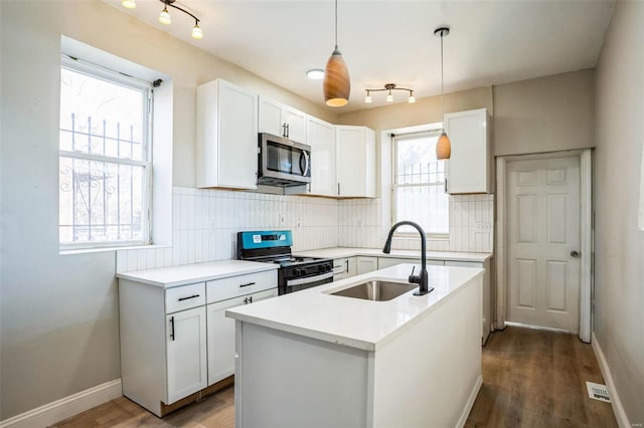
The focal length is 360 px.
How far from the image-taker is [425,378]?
156 centimetres

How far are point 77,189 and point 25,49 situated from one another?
2.94 ft

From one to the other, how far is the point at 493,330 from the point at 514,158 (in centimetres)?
195

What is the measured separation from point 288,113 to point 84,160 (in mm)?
1863

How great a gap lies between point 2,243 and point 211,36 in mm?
2066

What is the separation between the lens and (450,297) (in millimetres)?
1872

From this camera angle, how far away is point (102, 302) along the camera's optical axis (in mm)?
2473

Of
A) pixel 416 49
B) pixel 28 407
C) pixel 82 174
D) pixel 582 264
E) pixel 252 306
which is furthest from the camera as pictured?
pixel 582 264

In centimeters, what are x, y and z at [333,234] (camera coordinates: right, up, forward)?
(16, -29, 495)

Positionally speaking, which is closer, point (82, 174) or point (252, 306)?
point (252, 306)

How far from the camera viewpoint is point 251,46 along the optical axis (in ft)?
10.2

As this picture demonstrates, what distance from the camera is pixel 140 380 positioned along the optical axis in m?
2.41

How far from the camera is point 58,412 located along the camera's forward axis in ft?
7.33

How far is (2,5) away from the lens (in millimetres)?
2039

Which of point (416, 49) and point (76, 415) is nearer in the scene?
point (76, 415)

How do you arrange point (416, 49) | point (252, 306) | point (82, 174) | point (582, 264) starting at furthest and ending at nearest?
1. point (582, 264)
2. point (416, 49)
3. point (82, 174)
4. point (252, 306)

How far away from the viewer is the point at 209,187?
3.07 metres

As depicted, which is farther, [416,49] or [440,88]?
[440,88]

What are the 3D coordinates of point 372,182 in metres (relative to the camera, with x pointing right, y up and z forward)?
(0.66, 0.41, 4.68)

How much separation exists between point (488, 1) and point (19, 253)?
11.1 feet

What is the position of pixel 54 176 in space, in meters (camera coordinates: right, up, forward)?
(-1.70, 0.24, 2.27)

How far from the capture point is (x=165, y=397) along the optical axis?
2234 mm

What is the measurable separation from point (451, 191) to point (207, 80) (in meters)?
2.71
